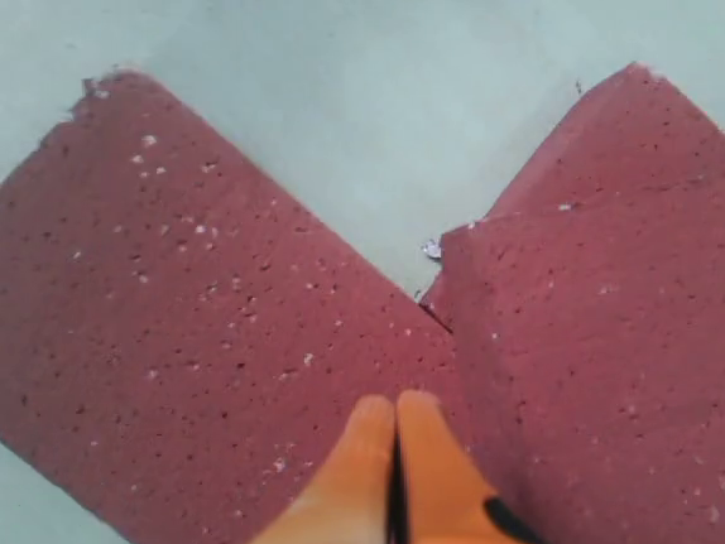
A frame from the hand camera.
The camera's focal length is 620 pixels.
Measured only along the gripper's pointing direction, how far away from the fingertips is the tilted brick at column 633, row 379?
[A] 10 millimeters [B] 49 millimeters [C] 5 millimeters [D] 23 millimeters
B

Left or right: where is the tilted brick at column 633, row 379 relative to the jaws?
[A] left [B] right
B

